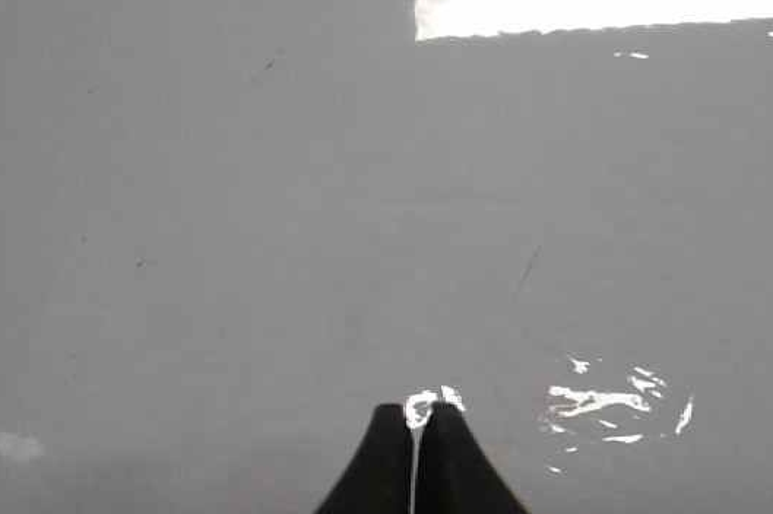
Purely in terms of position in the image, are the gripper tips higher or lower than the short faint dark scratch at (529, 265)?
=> lower
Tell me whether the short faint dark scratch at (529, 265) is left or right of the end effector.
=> right
